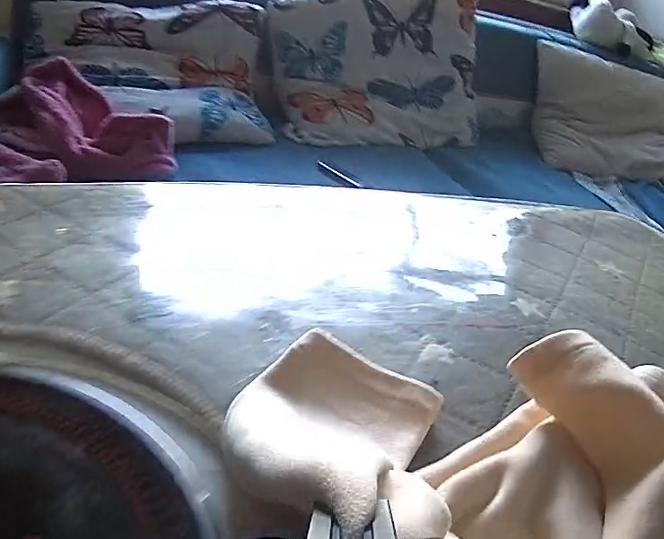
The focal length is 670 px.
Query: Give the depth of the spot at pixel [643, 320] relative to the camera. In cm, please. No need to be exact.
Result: Roughly 45 cm
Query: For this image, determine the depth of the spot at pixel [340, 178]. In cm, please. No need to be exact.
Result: Roughly 148 cm
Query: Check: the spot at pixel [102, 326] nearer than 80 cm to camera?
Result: Yes
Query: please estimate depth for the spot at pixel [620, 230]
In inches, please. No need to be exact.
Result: Roughly 24 in
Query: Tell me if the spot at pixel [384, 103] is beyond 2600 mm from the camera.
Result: No
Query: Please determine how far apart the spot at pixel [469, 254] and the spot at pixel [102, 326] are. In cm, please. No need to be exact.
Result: Roughly 27 cm
